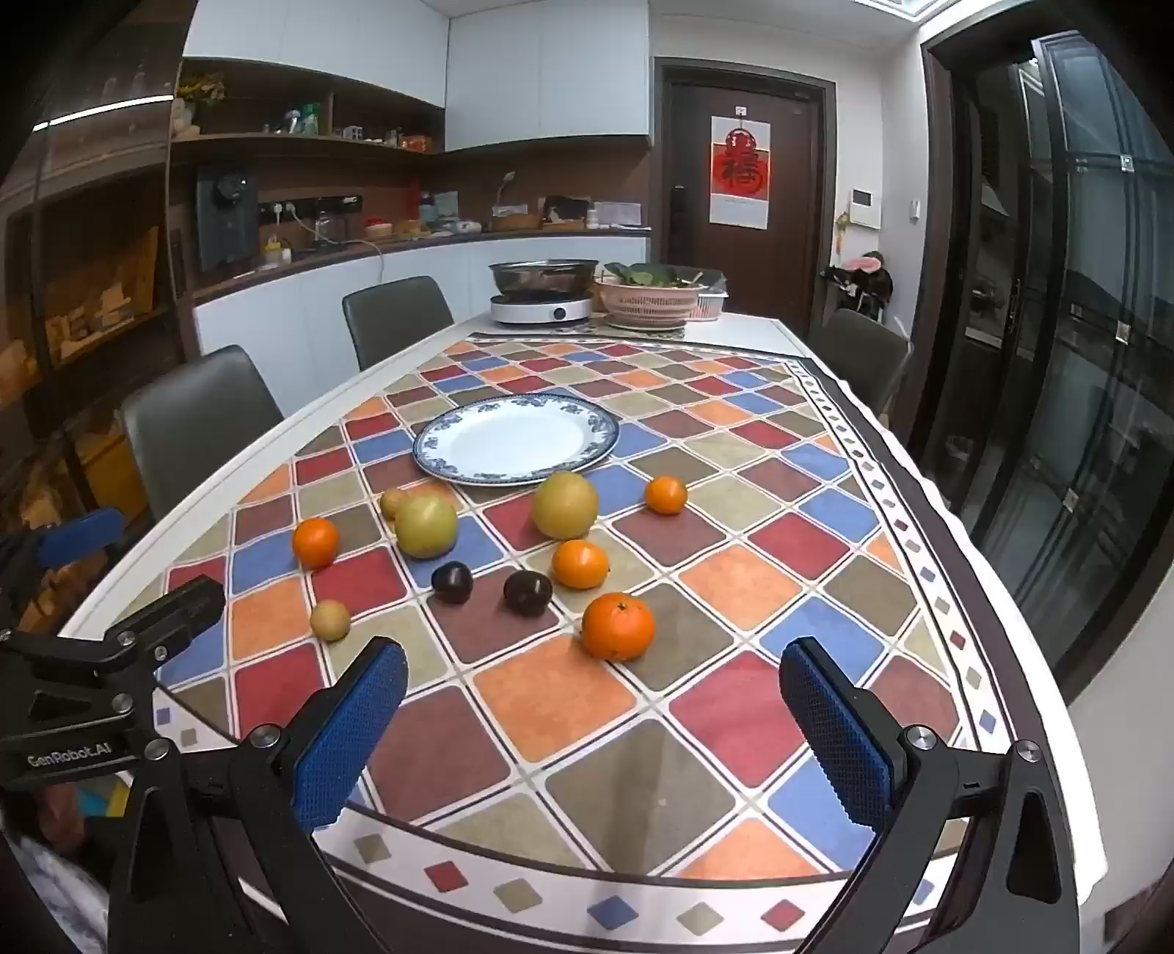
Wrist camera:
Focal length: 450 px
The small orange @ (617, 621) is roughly 4 cm across.
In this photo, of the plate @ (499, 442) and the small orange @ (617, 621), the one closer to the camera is the small orange.
